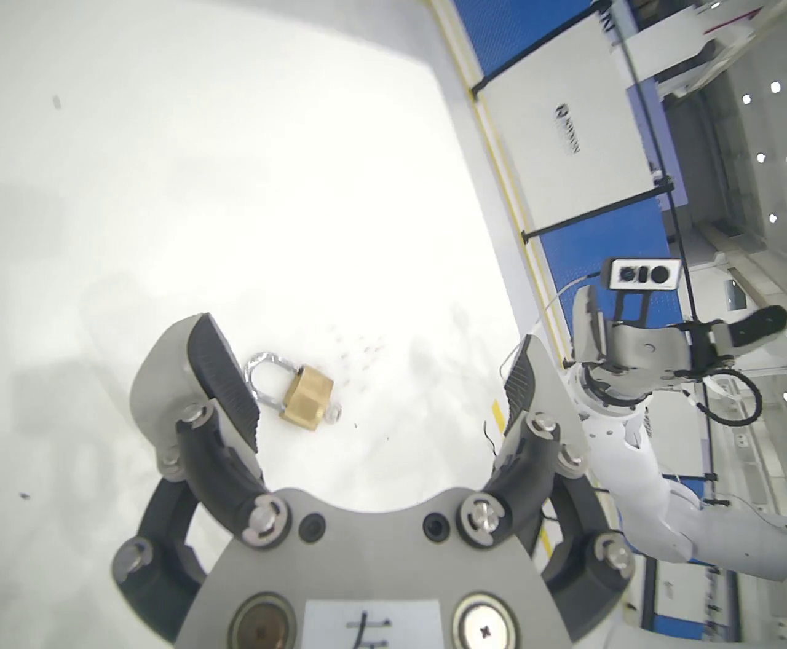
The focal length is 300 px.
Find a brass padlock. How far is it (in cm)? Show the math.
Location: (307, 404)
Endpoints: (281, 418), (302, 365)
Apparent size = sqrt((302 - 281)**2 + (418 - 365)**2) = 57 px
Real size ~ 4.4 cm
Depth = focal length * real size / apparent size = 300 * 4.4 / 57 = 23.2 cm
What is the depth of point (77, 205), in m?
0.160
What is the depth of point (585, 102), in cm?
209.9
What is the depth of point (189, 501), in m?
0.078
